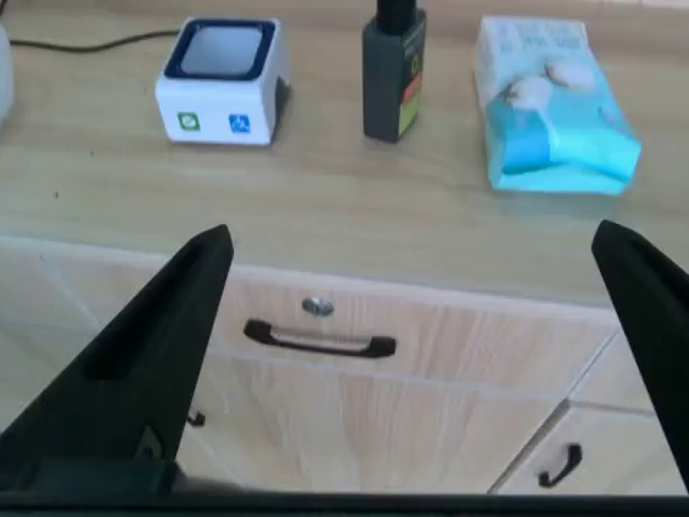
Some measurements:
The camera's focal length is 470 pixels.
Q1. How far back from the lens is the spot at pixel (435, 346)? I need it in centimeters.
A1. 39.8 centimeters

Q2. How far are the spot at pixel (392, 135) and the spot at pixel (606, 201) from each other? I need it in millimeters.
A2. 194 millimeters

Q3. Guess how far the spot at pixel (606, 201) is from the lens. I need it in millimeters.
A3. 382 millimeters

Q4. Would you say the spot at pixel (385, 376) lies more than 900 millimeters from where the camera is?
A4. nope

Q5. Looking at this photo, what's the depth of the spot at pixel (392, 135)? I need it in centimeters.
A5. 42.4 centimeters

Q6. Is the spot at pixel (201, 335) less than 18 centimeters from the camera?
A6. yep

